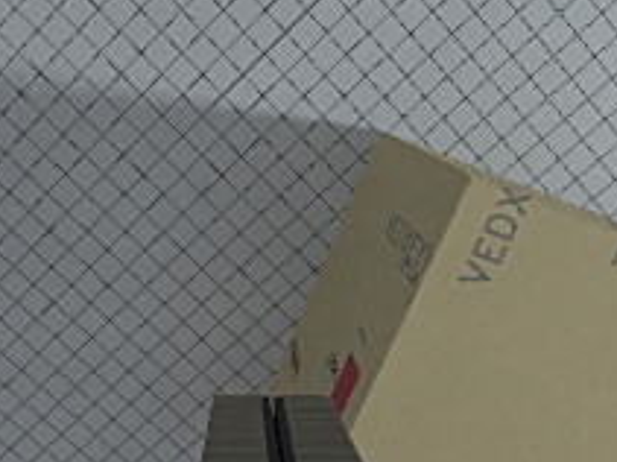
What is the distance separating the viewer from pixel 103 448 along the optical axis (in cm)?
27.6

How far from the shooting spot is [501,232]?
0.560ft

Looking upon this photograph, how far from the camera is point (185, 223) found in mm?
257

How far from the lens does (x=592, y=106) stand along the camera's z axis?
0.265 meters

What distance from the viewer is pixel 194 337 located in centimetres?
26.9

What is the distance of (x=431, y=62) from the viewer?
0.834 feet

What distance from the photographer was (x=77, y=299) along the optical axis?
0.851ft
